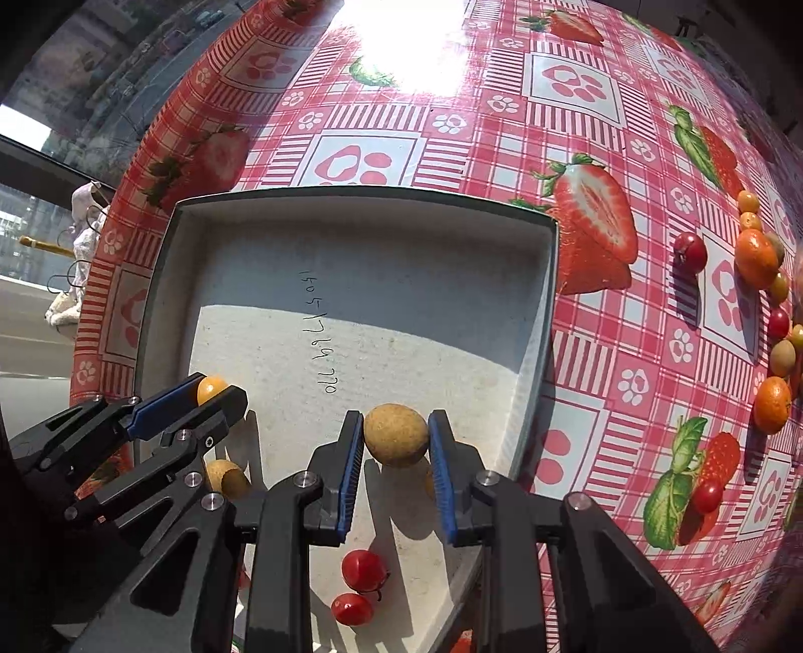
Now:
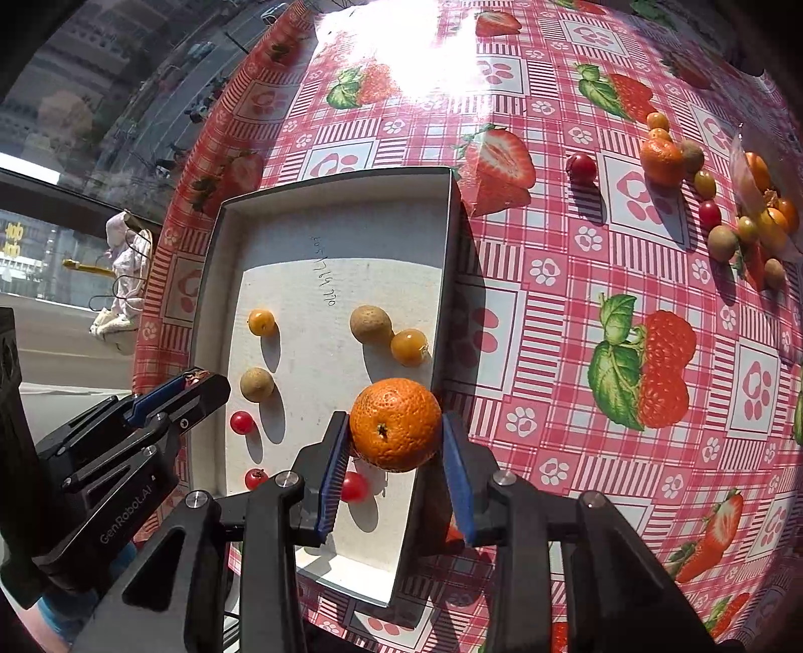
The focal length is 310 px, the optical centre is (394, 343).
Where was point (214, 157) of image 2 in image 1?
[185, 131]
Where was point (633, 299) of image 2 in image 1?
[704, 422]
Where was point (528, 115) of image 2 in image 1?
[628, 156]
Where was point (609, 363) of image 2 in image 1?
[666, 492]
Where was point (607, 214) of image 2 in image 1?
[700, 315]
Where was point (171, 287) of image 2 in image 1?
[113, 312]
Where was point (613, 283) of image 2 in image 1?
[693, 404]
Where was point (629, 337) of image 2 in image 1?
[690, 464]
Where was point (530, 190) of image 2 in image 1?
[631, 266]
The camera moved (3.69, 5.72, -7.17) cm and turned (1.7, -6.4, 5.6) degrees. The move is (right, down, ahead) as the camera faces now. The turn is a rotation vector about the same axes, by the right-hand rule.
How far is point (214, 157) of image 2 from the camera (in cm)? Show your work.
Match in image 1: (185, 131)
Lens distortion: too large to triangulate
Depth ~ 25.0 cm
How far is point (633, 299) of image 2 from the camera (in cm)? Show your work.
Match in image 1: (704, 422)
Lens distortion: too large to triangulate
Depth ~ 15.2 cm
